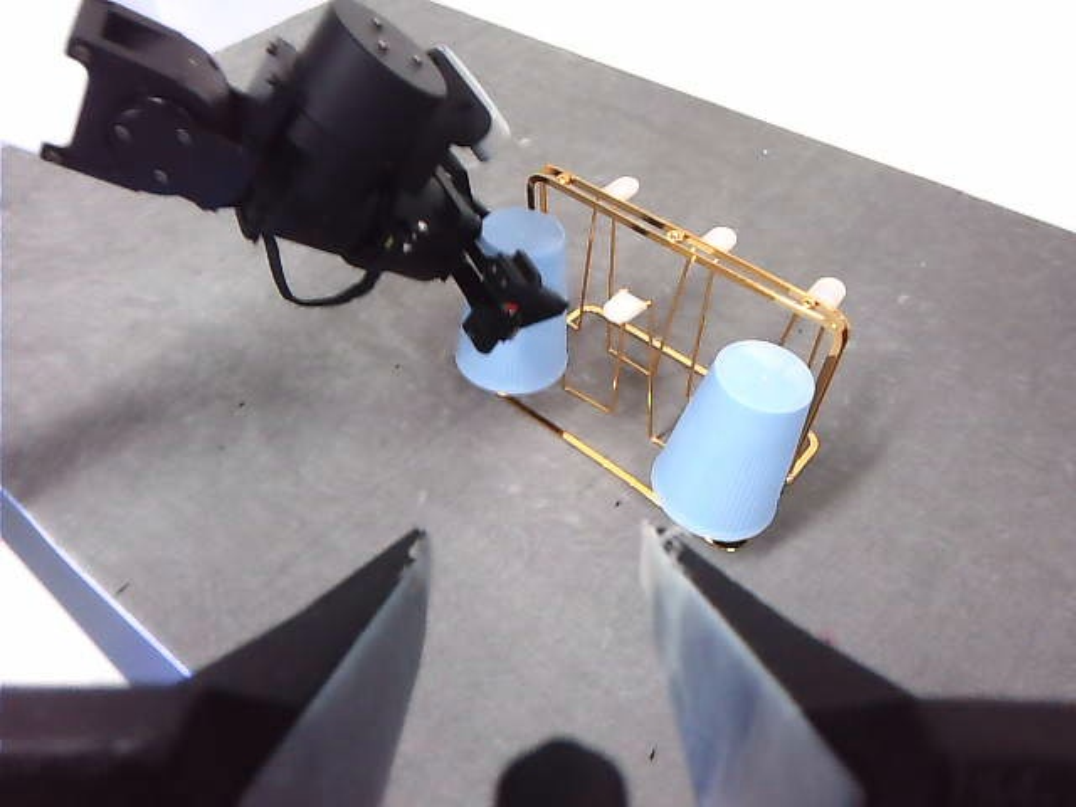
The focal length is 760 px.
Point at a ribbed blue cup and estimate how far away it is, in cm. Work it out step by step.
Pixel: (718, 471)
Edges: (692, 531), (784, 348)
Size in pixels = √((784 - 692)² + (531 - 348)²) = 205 px
Physical size ≈ 12.7 cm
Distance = focal length · physical size / size in pixels = 760 · 12.7 / 205 = 47.1 cm
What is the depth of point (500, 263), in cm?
43.4
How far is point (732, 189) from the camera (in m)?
0.77
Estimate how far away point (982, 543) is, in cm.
51.7
